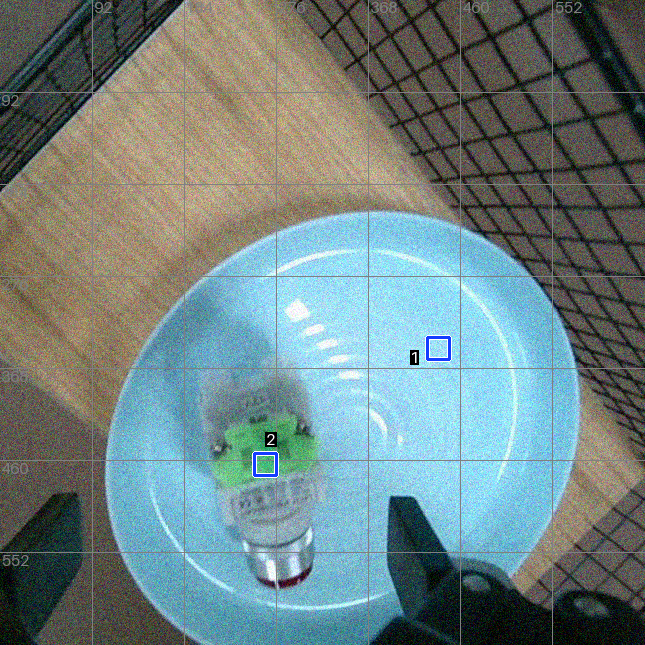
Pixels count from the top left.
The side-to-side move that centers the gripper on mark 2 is 1.0 cm to the right.
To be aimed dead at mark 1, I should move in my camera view up.
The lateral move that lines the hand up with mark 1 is 7.8 cm to the right.
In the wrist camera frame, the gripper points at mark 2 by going up.
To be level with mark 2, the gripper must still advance 1.1 cm.
